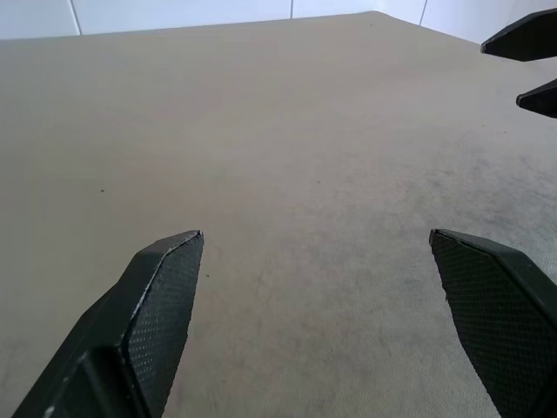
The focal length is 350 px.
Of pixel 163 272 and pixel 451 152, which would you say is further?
pixel 451 152

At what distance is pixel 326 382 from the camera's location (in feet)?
0.486

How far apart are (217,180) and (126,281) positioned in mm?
182

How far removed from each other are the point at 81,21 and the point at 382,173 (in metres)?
0.484

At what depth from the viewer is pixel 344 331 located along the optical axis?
167mm

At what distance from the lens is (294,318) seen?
0.559 feet

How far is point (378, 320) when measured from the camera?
173 millimetres

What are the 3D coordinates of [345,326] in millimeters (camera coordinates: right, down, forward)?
(32, 57, 169)

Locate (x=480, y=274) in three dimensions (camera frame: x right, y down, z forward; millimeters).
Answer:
(47, 15, 79)

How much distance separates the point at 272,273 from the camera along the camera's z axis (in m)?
0.190

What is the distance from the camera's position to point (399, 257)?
20.6 cm

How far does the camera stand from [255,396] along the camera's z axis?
141 mm

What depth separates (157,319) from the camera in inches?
2.74

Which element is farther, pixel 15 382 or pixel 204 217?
pixel 204 217

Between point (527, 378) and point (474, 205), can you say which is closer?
point (527, 378)

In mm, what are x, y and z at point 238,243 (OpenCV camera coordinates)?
(-24, 19, 204)

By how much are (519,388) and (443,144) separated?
0.279m

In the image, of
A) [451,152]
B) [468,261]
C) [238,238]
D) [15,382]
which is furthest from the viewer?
[451,152]

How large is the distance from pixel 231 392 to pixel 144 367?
3.60 inches

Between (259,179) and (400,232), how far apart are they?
0.104m

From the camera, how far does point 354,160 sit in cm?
28.2

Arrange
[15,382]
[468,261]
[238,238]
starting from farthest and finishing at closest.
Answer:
[238,238], [15,382], [468,261]

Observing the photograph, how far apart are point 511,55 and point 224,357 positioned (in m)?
0.246
